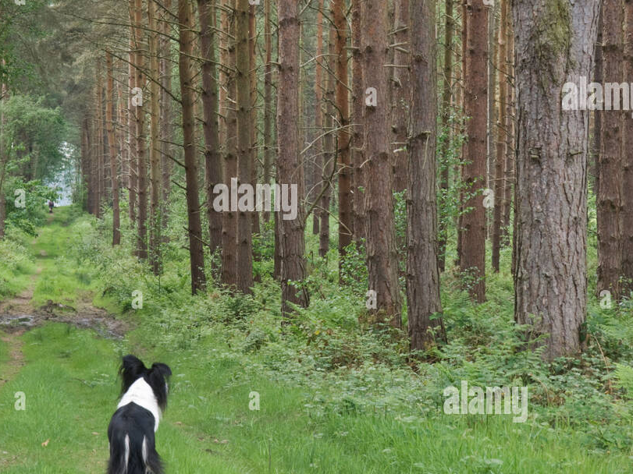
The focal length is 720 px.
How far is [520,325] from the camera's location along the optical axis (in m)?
8.73

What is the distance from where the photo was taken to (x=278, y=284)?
759 inches

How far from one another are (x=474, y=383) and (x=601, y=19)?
9.92m

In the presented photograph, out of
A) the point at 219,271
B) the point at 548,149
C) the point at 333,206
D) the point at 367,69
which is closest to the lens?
the point at 548,149

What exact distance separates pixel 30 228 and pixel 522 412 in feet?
88.1

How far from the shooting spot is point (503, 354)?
869 centimetres

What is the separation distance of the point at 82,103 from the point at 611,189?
6030 cm

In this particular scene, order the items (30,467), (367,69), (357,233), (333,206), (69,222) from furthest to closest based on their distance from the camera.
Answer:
(69,222) → (333,206) → (357,233) → (367,69) → (30,467)

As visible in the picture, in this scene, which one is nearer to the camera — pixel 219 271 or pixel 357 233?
pixel 357 233

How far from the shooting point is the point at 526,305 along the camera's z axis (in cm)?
879

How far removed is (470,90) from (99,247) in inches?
1182

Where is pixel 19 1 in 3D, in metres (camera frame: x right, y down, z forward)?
(-8.08, -6.41, 18.93)

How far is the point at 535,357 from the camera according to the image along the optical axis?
8443 mm

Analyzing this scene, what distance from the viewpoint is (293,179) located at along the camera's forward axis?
580 inches

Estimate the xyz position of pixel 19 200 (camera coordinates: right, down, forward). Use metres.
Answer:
(-12.09, -1.48, 28.33)

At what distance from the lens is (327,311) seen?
13153 millimetres

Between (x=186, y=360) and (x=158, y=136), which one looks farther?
(x=158, y=136)

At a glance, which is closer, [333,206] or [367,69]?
[367,69]

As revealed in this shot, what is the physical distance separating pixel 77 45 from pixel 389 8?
18668 millimetres

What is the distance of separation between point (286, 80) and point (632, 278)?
805 centimetres

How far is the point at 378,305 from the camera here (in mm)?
12198

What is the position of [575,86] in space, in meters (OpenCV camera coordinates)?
(2.92, -1.70, 8.43)

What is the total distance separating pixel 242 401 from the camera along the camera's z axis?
33.4 feet
